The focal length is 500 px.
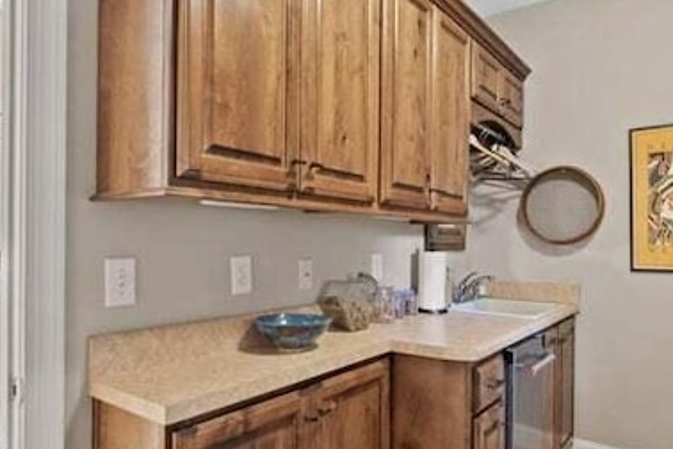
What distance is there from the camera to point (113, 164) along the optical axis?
132 centimetres

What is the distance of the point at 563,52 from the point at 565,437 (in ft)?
7.32

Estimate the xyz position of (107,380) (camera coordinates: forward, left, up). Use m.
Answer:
(1.26, 0.58, -0.40)

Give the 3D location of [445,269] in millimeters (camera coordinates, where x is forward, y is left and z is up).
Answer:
(2477, -554, -237)

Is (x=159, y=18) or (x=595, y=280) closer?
(x=159, y=18)

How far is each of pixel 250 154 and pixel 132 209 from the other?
383mm

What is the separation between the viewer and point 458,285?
9.93 feet

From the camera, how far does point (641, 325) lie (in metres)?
2.65

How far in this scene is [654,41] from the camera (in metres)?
2.73

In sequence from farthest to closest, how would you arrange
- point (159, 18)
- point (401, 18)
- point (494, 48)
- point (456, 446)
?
point (494, 48)
point (401, 18)
point (456, 446)
point (159, 18)

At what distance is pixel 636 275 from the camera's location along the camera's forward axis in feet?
8.81

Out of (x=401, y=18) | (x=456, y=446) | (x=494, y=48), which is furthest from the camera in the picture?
(x=494, y=48)

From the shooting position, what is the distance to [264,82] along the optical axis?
4.62 ft

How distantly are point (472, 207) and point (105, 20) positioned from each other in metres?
2.49

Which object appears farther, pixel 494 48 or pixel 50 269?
pixel 494 48

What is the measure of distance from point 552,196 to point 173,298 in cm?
237

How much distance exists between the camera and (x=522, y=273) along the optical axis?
306cm

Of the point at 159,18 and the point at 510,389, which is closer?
the point at 159,18

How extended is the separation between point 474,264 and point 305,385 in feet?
7.07

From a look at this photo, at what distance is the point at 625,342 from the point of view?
269 cm

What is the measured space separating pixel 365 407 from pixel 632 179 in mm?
2086

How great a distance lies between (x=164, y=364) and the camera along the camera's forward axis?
1.40 meters

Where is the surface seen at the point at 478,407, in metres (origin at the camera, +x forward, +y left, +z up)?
(1.62, -0.48, -0.62)
